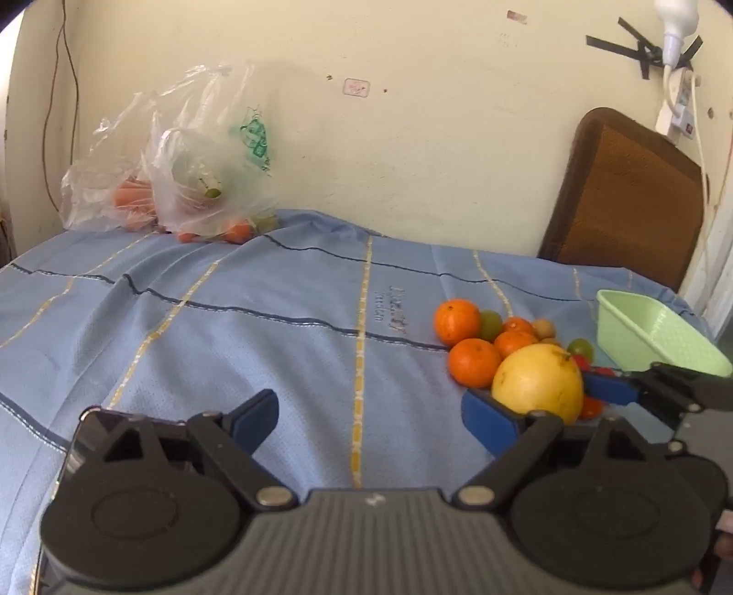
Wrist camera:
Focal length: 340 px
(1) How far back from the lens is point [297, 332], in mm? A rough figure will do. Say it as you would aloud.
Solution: Two hundred fifty-four millimetres
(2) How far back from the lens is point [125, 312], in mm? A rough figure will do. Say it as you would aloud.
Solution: Two hundred twenty-two millimetres
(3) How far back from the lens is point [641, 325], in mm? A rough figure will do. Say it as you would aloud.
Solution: Three hundred fifty-one millimetres
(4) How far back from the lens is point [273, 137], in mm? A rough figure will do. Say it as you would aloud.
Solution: Four hundred twenty millimetres
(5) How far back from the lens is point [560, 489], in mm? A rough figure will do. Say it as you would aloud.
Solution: Fifty-five millimetres
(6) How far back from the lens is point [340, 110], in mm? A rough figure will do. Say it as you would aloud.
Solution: Four hundred two millimetres
